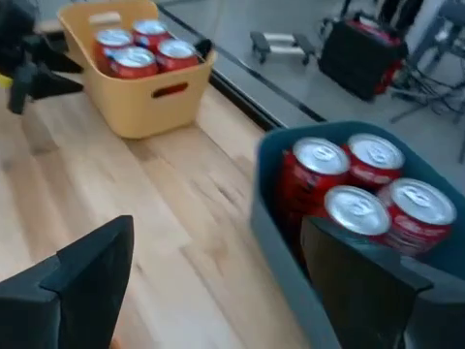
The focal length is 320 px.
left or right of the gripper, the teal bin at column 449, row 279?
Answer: Going by the photo, right.
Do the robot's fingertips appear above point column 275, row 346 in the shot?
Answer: Yep.
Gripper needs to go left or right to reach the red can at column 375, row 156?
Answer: It's right for the red can at column 375, row 156.
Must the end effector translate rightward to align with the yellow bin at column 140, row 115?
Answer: nope
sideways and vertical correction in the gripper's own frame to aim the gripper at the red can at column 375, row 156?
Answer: Go 18.8 centimeters right and 4.0 centimeters down.
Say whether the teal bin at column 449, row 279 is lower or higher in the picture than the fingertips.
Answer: In the picture, the teal bin at column 449, row 279 appears lower than the fingertips.
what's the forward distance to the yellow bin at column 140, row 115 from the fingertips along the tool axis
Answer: About 37.1 centimeters along the axis.
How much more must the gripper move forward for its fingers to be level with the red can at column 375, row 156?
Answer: Around 22.1 centimeters forward.
